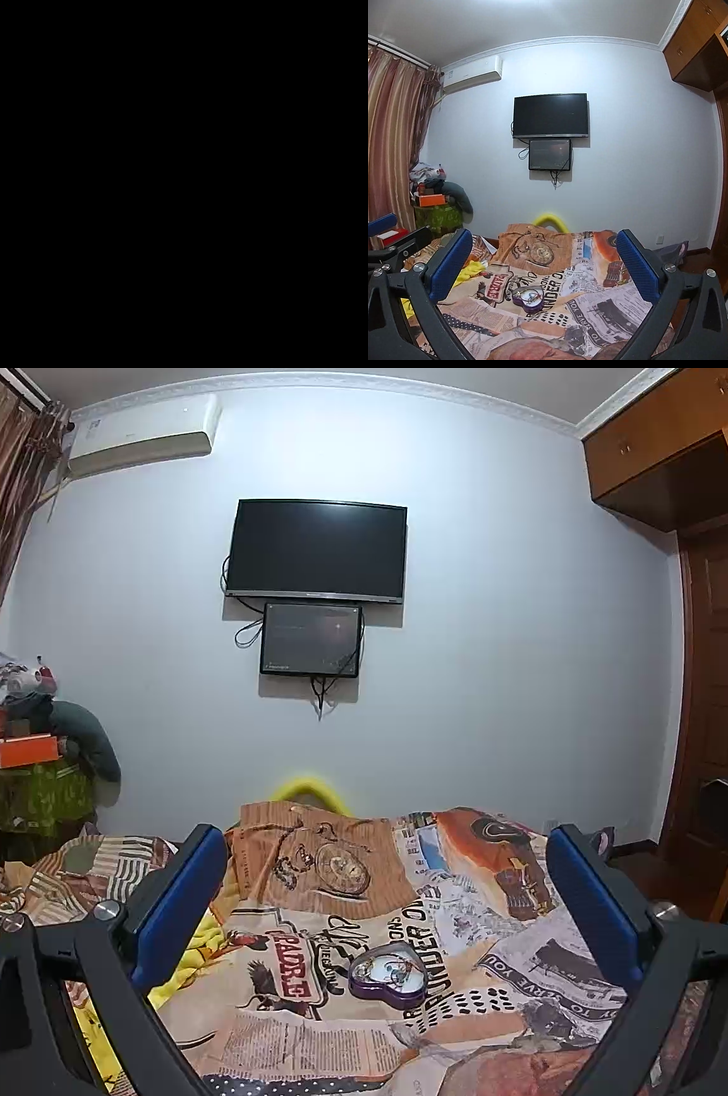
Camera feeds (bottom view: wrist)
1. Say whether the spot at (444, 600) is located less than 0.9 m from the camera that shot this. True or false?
false
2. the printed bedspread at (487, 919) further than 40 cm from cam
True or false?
true
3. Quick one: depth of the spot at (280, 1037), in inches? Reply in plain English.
Measured from the camera, the spot at (280, 1037) is 12.7 in away.
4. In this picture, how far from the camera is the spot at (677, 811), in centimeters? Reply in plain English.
The spot at (677, 811) is at a depth of 169.4 cm.
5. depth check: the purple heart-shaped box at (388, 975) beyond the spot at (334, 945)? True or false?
false
